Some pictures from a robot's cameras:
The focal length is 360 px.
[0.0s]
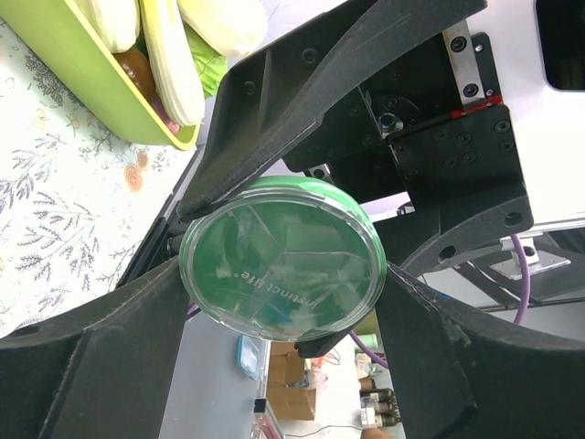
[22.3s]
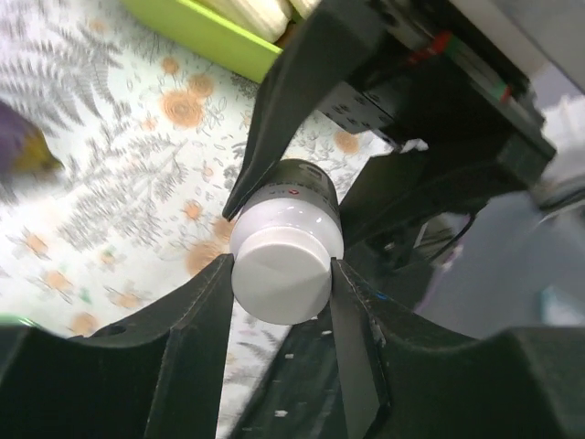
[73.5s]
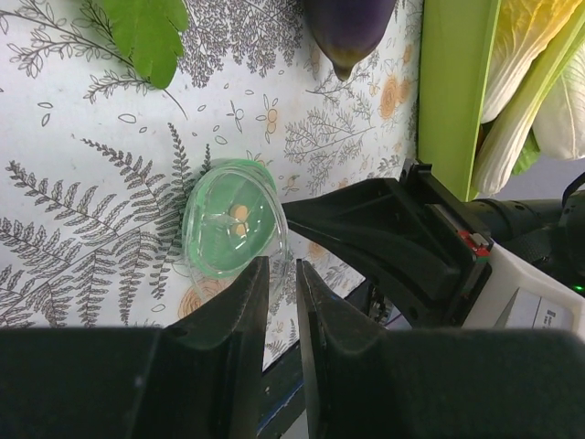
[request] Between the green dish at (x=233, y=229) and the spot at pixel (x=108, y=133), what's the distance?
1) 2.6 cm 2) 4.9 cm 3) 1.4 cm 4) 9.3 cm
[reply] 4)
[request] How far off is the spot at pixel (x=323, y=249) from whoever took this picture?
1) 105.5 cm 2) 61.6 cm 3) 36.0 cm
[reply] 3)
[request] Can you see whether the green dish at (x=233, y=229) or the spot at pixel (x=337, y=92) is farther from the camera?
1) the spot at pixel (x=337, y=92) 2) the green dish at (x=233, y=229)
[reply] 1)
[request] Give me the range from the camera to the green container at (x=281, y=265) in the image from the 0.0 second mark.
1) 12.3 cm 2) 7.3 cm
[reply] 1)
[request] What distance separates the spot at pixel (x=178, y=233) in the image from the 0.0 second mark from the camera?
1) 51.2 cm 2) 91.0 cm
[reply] 1)
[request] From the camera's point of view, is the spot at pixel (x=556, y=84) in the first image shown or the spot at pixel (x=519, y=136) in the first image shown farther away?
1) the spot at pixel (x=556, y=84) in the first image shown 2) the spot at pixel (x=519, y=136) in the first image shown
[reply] 2)
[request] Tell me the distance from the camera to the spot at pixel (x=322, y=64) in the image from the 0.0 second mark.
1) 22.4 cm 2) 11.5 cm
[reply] 2)
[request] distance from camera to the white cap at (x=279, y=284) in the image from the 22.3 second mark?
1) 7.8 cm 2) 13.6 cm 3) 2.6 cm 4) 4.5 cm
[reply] 2)
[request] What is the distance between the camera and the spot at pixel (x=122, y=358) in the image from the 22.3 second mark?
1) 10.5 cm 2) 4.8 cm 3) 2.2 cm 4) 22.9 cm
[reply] 2)
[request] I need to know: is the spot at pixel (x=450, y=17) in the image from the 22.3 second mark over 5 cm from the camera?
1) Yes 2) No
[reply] 1)
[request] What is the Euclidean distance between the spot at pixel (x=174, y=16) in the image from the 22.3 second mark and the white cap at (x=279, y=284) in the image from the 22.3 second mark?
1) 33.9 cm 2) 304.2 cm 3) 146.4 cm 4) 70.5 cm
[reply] 1)
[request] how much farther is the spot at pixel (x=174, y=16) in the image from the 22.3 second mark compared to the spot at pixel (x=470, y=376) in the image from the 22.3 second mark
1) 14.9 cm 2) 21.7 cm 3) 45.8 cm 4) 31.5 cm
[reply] 4)
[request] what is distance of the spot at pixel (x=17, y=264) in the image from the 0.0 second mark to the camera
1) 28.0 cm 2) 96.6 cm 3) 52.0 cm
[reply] 1)
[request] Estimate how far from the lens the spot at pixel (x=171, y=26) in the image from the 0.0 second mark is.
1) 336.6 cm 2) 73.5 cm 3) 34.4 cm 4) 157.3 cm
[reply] 3)
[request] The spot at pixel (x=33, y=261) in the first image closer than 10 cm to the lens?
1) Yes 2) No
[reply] 2)
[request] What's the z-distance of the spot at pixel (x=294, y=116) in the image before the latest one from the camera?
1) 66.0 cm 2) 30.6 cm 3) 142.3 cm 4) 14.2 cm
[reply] 4)
